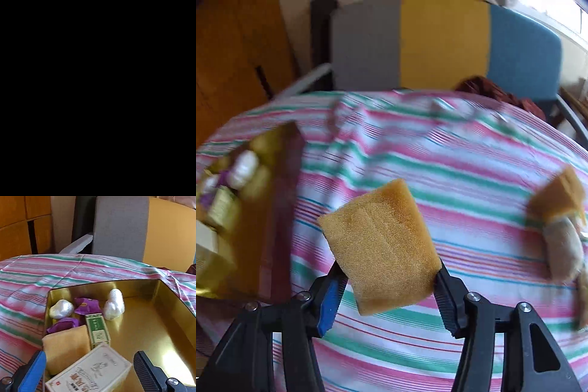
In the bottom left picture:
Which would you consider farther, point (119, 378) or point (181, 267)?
point (181, 267)

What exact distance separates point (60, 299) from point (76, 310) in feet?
0.153

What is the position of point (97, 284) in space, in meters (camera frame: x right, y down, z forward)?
(-0.002, -0.021, 0.318)

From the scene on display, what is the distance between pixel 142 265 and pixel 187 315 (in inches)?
11.80

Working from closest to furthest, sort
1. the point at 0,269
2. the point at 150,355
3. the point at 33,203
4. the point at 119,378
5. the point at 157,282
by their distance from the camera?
the point at 119,378, the point at 150,355, the point at 157,282, the point at 0,269, the point at 33,203

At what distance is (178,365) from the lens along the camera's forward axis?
0.202m

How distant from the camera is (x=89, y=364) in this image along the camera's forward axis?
6.13 inches

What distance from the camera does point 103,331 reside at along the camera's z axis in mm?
228

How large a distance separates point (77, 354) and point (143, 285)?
0.788ft

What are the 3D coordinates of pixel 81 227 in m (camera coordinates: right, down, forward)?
(-0.123, -0.535, 1.046)

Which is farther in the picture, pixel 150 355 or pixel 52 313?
pixel 52 313

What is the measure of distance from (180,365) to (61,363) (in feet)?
0.687

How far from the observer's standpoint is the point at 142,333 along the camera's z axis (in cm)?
26.6

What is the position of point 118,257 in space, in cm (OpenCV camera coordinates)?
(15.2, -27.2, 100.3)

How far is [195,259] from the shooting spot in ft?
2.733

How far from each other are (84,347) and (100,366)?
41mm

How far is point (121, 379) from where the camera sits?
0.151m

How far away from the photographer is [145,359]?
0.092 m

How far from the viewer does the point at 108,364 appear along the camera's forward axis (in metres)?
0.155

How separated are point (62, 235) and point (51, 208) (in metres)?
0.314

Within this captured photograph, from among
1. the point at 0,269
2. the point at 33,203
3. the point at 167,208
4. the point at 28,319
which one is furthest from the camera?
the point at 33,203

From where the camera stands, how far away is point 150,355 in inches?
8.76

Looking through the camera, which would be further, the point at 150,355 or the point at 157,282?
the point at 157,282
